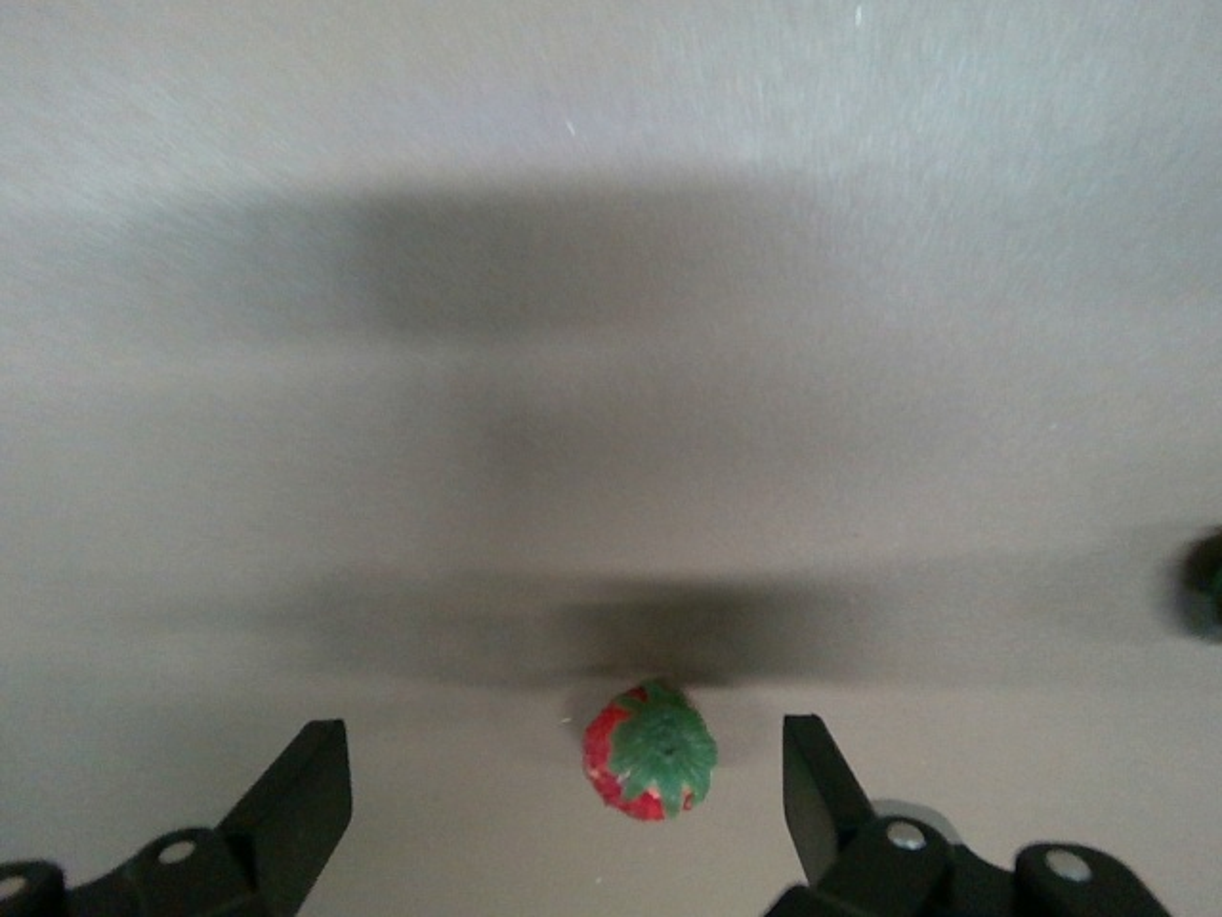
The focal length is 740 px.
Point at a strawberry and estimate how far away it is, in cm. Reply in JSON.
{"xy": [652, 749], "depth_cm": 17.4}
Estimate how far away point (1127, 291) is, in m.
0.148
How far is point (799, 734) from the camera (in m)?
0.138
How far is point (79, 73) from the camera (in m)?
0.156
